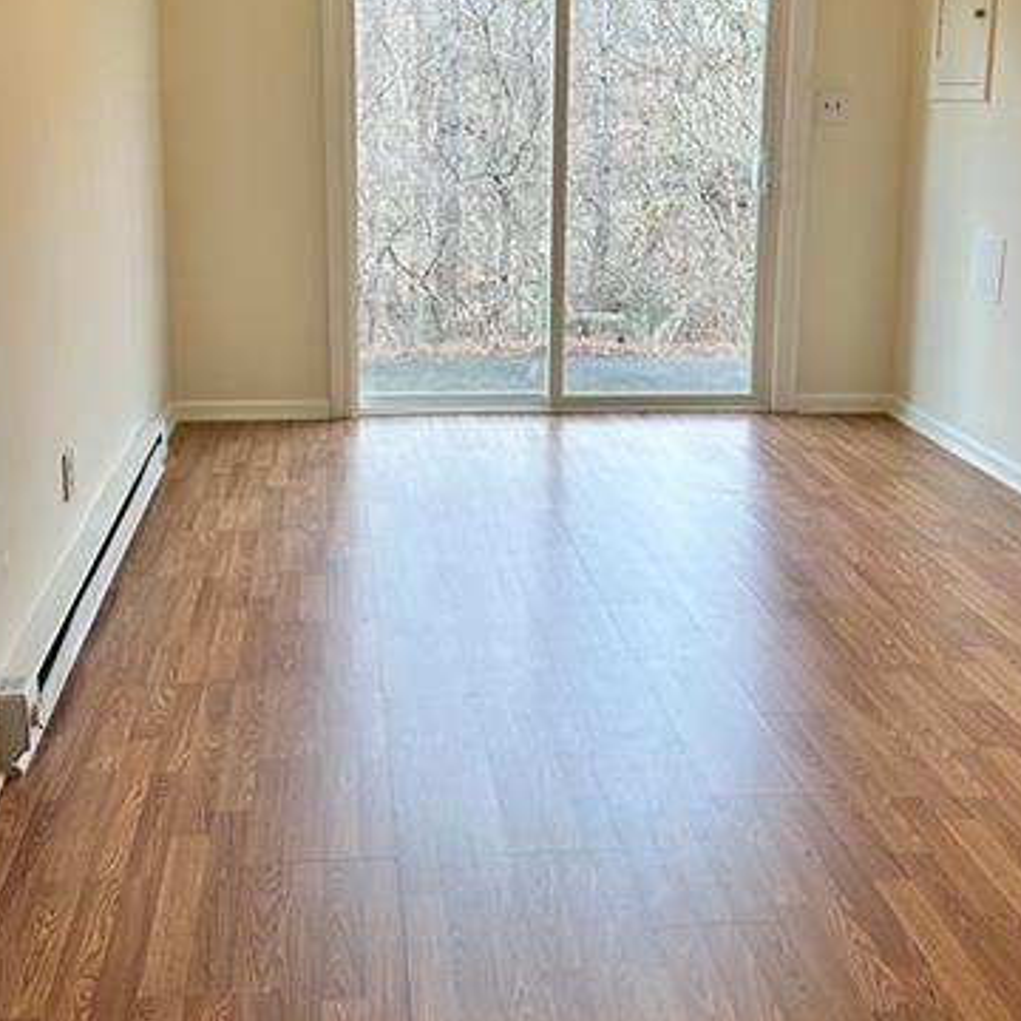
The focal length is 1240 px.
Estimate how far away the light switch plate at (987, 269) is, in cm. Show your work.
Edges: (991, 234), (986, 304)
True size: about 26.5 cm
Apparent size = sqrt((991 - 986)^2 + (304 - 234)^2) = 70 px
Depth = focal length * true size / apparent size = 1240 * 26.5 / 70 = 469.4 cm
